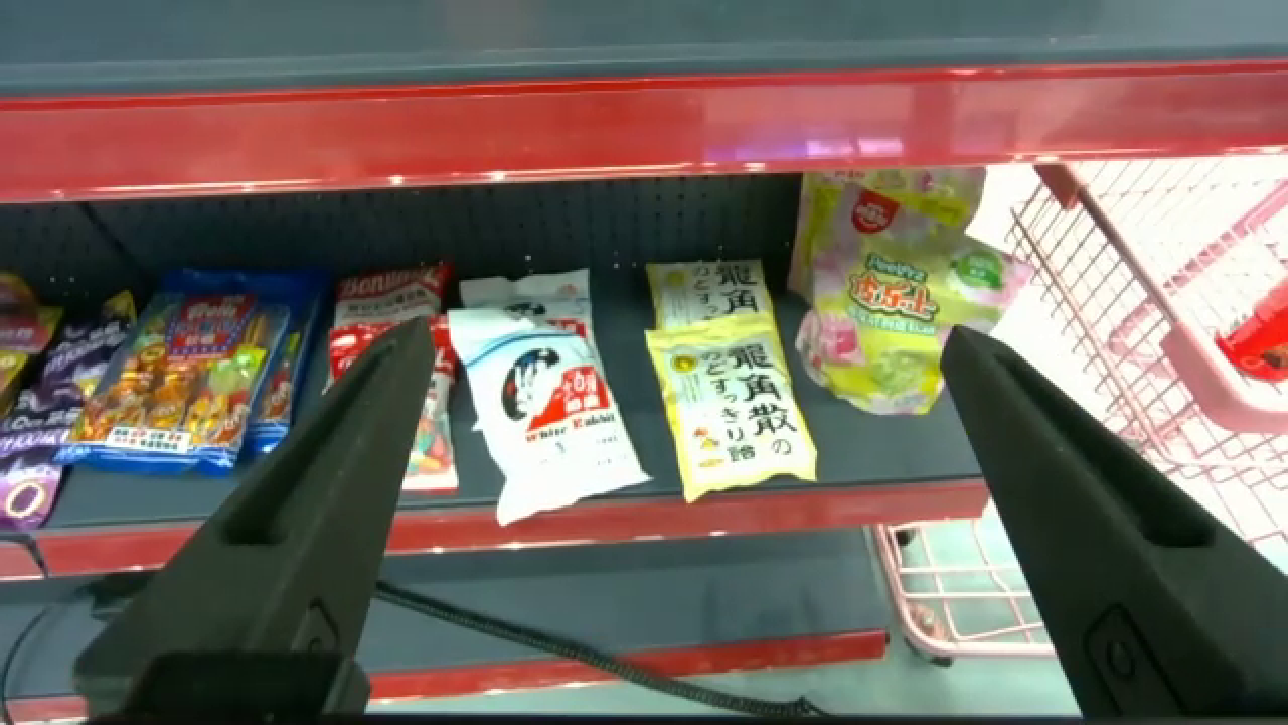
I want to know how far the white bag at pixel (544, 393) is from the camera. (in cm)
approximately 58.0 cm

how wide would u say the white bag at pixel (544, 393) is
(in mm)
approximately 119 mm

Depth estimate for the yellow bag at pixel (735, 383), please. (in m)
approximately 0.623 m

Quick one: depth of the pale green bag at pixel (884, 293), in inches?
approximately 21.9 in

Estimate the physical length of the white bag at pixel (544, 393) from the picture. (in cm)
approximately 17.6 cm

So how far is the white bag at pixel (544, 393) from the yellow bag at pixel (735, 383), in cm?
approximately 17.9 cm

